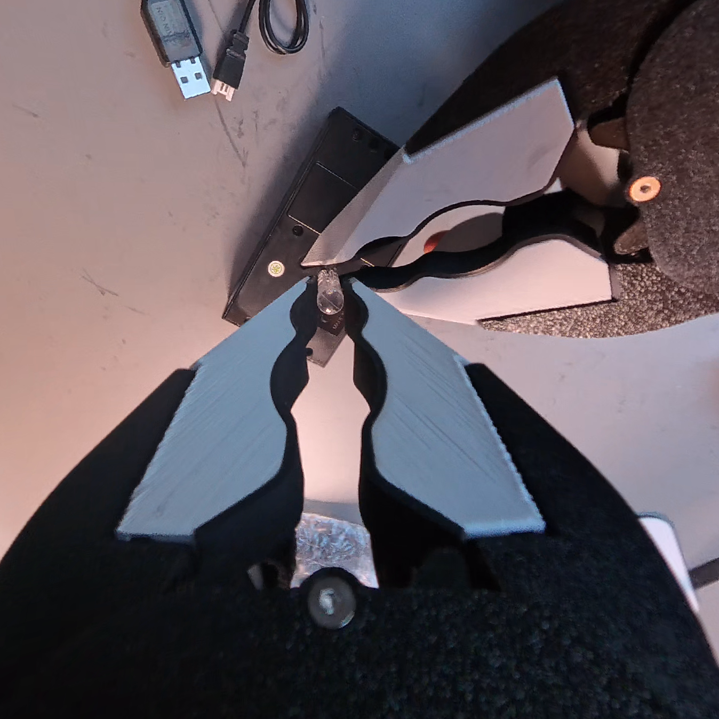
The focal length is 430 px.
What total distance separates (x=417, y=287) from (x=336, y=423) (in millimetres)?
135

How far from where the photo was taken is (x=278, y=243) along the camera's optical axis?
18.3 cm

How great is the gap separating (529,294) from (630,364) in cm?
17.9

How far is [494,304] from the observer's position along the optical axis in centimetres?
14.4

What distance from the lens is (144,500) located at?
6.8 cm

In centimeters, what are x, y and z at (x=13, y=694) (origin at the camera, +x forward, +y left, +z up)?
(4.8, 3.8, -3.6)

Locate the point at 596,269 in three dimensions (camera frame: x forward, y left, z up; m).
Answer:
(0.126, -0.068, 0.027)

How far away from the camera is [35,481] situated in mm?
249

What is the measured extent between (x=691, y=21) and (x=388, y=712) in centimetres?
12.6

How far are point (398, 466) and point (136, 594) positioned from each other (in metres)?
0.042

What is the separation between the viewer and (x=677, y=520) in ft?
1.161

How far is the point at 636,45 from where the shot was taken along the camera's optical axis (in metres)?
0.091

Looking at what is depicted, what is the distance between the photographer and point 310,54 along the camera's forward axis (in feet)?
0.559

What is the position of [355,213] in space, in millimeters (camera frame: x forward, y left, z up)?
(140, 2, 50)

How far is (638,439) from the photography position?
30.7cm

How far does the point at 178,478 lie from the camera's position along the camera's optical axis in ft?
0.234

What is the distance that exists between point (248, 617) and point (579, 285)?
123mm
